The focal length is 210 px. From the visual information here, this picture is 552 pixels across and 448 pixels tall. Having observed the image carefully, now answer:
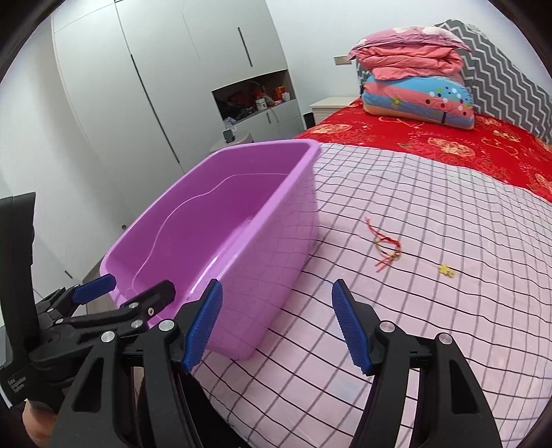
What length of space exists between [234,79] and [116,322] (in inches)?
77.72

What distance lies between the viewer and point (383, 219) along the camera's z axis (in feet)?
1.33

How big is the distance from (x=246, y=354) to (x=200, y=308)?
233 millimetres

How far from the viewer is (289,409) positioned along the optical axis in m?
0.21

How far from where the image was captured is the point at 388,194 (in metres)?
0.46

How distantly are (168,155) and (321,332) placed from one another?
1550 millimetres

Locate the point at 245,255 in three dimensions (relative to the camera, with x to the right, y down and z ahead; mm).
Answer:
(-29, 18, 188)

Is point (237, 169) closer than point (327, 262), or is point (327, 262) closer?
point (327, 262)

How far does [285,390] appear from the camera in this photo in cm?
23.4

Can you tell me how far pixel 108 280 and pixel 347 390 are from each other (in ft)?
1.05

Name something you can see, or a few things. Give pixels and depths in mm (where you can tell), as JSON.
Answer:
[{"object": "checked bedsheet", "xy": [448, 310], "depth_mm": 238}, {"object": "red string bracelet", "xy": [386, 246]}, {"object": "small yellow charm", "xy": [446, 270], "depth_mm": 282}]

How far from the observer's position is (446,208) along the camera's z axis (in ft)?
1.24

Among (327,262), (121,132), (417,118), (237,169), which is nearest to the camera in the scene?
(327,262)

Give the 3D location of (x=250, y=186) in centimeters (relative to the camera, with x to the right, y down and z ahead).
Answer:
(-6.0, -10.6, 45.9)

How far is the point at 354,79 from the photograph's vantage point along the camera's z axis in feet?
4.93

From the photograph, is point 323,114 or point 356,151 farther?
point 323,114

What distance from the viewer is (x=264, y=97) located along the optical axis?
1.91m

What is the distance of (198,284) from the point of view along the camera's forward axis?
417mm
